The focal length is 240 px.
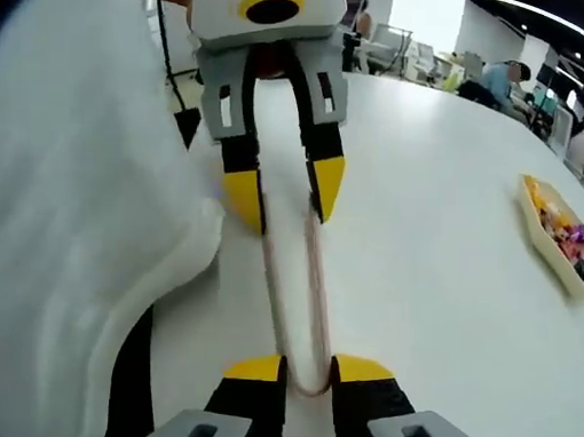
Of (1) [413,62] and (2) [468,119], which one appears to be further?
(1) [413,62]

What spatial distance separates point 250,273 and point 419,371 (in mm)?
125

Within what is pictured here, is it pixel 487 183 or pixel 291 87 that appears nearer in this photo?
pixel 487 183

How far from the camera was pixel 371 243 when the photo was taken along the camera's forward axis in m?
0.17

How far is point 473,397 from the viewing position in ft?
0.29

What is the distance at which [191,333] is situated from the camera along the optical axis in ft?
0.41

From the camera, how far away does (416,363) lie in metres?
0.11

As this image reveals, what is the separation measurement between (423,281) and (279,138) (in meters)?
0.21

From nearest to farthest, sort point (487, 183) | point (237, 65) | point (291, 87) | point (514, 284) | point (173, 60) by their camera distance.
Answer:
1. point (237, 65)
2. point (514, 284)
3. point (487, 183)
4. point (291, 87)
5. point (173, 60)

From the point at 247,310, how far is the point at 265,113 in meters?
0.28

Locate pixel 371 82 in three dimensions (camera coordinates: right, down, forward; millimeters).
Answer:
(181, -330, 493)

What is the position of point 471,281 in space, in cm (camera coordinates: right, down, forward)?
(14.2, 4.7, 14.9)

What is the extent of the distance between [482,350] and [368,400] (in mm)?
121

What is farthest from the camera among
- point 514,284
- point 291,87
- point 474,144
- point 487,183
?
point 291,87

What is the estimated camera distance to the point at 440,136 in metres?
0.32

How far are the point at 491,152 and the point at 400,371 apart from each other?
1.403 feet

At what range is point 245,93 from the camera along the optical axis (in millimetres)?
135

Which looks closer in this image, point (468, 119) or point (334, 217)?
point (334, 217)

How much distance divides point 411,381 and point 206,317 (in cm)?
13.0

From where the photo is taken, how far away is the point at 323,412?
9.6 centimetres

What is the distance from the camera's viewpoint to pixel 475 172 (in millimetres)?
262

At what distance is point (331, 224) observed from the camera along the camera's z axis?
0.602 ft

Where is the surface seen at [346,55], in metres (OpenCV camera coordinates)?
(0.188, -0.623, 0.748)
